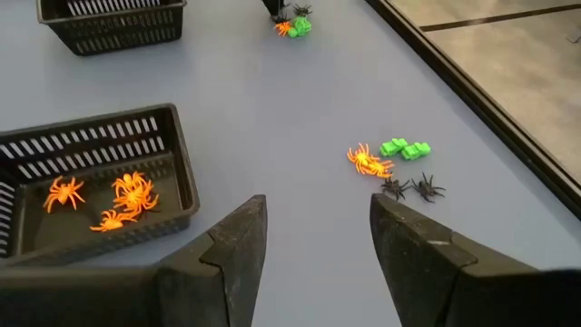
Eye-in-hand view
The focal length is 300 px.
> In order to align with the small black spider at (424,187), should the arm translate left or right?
right
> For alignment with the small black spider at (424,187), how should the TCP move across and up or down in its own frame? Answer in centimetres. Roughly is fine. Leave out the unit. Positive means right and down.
(13, 8)
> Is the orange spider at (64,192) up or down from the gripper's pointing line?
down
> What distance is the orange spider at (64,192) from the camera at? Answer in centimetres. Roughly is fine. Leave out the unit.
25
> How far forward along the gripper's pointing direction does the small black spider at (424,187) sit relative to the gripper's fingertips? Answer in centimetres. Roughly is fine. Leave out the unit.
18
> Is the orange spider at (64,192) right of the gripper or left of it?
left
